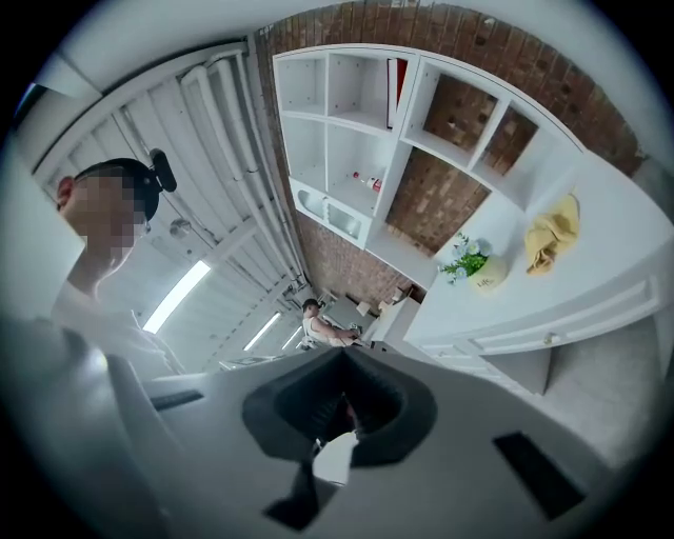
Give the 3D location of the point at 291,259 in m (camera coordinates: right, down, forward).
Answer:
(-0.938, -0.131, 2.821)

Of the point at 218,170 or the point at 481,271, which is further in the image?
the point at 218,170

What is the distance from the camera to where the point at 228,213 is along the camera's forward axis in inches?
66.58

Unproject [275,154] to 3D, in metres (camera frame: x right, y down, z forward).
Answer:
(-0.691, -1.157, 1.366)

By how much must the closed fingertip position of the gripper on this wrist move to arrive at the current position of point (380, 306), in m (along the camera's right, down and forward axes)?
(0.572, 0.546, 2.186)

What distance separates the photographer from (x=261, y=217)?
1.712m

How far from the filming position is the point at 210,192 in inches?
52.85

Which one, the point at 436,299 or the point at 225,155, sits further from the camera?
the point at 225,155

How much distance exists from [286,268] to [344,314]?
4.470ft

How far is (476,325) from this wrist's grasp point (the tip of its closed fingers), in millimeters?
480

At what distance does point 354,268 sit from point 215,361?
3925mm

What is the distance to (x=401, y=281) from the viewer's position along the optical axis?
164.1 centimetres

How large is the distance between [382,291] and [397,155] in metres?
1.735

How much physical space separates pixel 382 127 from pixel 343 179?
488 millimetres

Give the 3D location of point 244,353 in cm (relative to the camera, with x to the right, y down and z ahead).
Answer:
(-264.3, 234.3, 359.9)

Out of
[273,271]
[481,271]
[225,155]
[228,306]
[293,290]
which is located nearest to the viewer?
[481,271]

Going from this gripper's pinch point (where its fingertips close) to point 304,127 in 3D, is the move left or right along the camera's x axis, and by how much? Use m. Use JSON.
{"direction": "left", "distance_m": 0.223}

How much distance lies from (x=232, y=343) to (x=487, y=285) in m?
4.443

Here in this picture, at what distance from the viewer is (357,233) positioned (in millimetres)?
999

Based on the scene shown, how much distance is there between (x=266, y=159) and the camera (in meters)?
1.342

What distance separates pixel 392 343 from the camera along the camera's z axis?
4.209ft

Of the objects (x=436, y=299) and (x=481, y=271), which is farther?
(x=436, y=299)

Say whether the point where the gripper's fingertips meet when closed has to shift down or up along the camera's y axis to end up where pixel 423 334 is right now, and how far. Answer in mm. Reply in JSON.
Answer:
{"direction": "down", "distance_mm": 257}

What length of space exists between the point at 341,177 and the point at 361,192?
6.21 inches

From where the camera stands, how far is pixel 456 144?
0.534 metres

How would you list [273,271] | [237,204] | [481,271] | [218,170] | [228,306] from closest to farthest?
[481,271] → [218,170] → [237,204] → [228,306] → [273,271]

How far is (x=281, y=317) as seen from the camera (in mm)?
4609
